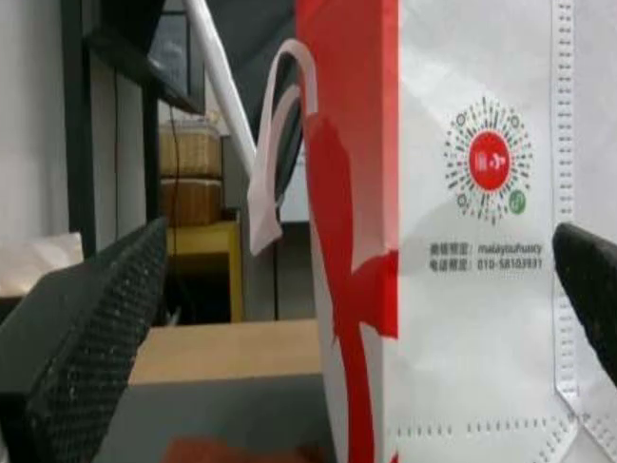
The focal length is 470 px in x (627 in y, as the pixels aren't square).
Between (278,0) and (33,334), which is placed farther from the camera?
(278,0)

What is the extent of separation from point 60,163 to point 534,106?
1094mm

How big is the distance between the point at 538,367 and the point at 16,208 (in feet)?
3.313

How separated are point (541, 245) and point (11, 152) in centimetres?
101.8

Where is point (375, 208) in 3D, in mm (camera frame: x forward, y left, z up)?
(241, -35, 9)

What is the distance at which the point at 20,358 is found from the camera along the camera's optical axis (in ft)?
0.235

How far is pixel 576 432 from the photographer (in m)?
0.259

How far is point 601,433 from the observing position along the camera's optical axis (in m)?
0.261

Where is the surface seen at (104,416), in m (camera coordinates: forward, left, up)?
(0.087, 0.038, -0.026)

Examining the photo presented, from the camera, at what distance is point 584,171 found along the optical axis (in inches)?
9.57

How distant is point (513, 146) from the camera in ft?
0.782

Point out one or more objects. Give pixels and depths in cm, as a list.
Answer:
- takeout bag (548, 201): 24.3 cm

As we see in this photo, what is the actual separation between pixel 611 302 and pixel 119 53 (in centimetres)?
109.8

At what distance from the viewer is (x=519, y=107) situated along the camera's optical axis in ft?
0.778

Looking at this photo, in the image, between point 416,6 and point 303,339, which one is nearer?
point 416,6

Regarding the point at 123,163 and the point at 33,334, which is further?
the point at 123,163

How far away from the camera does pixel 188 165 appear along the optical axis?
7.850ft

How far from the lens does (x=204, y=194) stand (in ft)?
8.049
